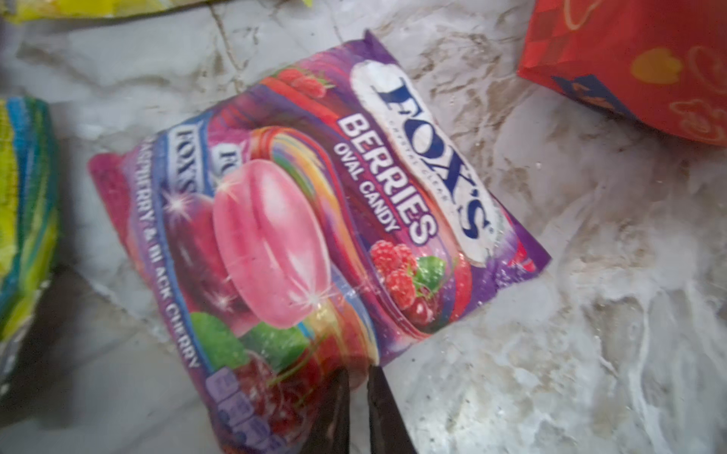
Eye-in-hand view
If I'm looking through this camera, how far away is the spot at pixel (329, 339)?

around 89 millimetres

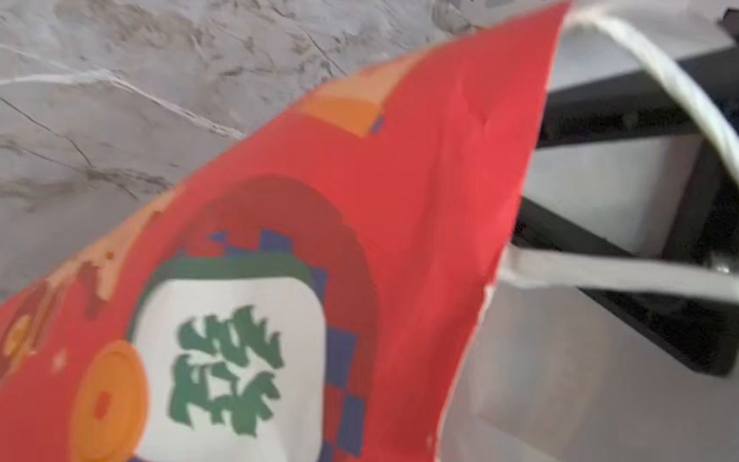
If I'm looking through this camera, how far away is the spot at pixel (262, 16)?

around 566 millimetres

